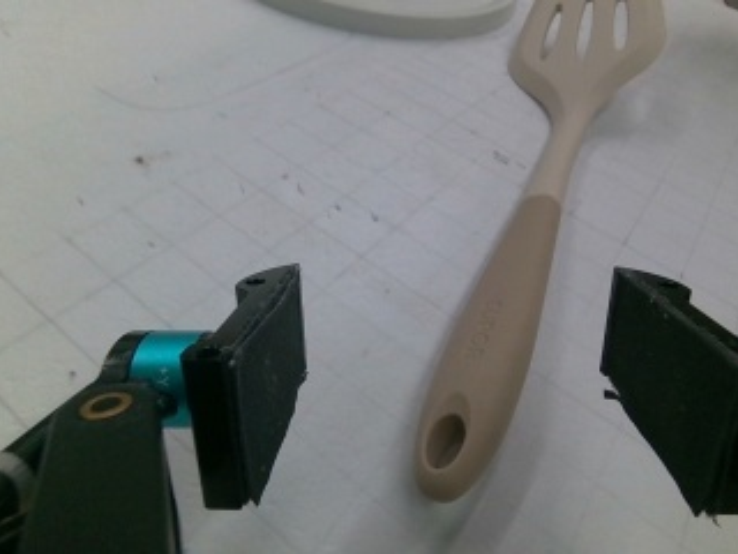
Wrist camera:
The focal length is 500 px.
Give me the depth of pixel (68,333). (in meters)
Pixel (68,333) sits about 0.143 meters away.
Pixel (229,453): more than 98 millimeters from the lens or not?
no
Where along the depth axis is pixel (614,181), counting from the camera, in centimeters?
I'd estimate 22.2 centimeters.
